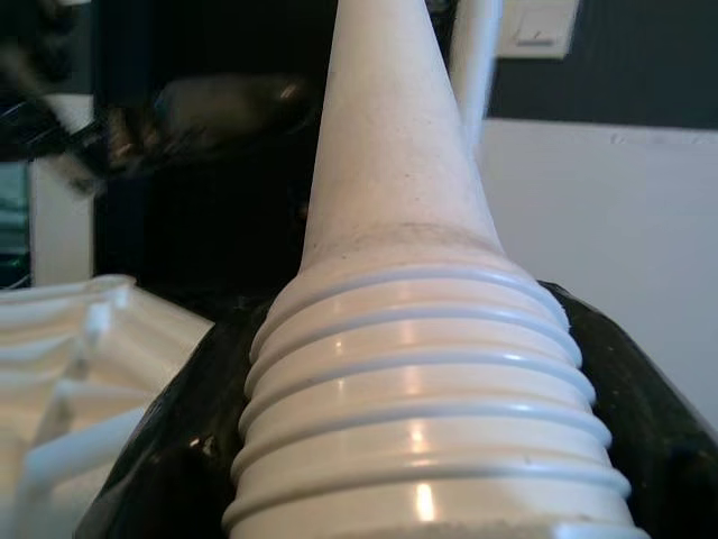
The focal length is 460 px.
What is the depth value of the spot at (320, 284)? 0.061 metres.
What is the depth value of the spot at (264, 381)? 0.061 metres.
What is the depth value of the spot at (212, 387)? 0.065 metres.
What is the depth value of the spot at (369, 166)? 0.078 metres.
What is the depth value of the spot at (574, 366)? 0.066 metres.
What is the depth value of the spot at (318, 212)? 0.079 metres.
